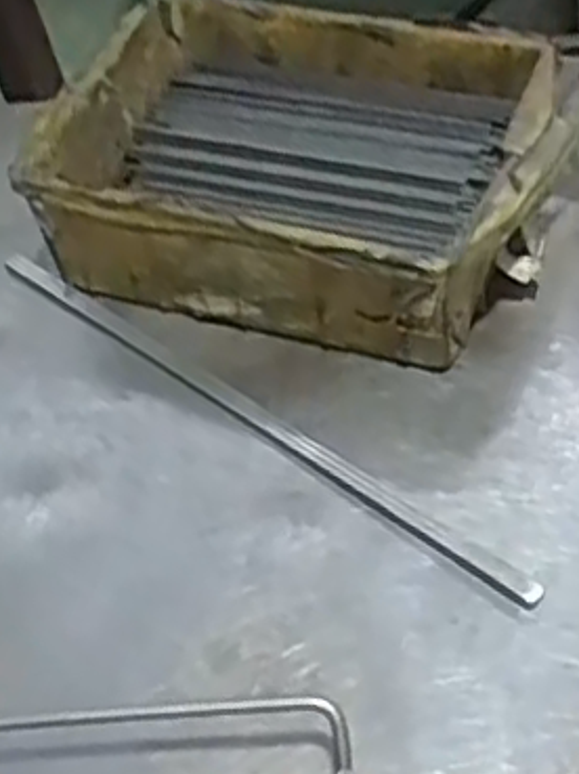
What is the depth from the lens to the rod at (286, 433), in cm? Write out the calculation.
Opposite edges: (8, 256), (540, 604)
True span across the line of sight: about 31.1 cm
Span in the image = sqrt((540 - 8)^2 + (604 - 256)^2) = 636 px
Focal length: about 1200 px
Distance = focal length * true span / span in the image = 1200 * 31.1 / 636 = 58.7 cm
